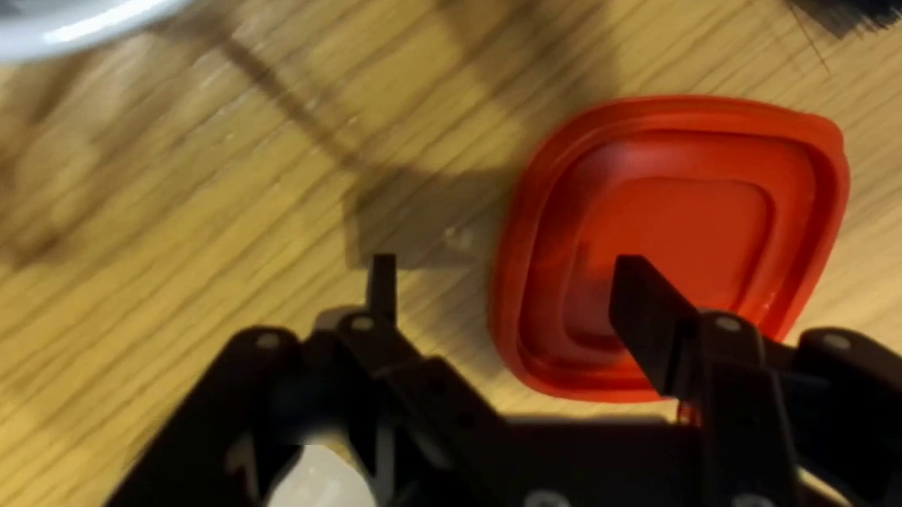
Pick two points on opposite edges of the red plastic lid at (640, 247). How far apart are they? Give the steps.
Actual span ≈ 11.5 cm
Edge pixels: (500, 235), (826, 264)
Apparent span = √((826 - 500)² + (264 - 235)²) = 327 px
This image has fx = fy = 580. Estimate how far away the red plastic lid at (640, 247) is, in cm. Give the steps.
Distance = focal length × actual span / apparent span = 580 × 11.5 / 327 = 20.4 cm
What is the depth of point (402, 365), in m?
0.100
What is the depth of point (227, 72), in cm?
15.9
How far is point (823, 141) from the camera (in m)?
0.185
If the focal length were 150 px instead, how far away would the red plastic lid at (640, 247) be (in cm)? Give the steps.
Distance = focal length × actual span / apparent span = 150 × 11.5 / 327 = 5.3 cm
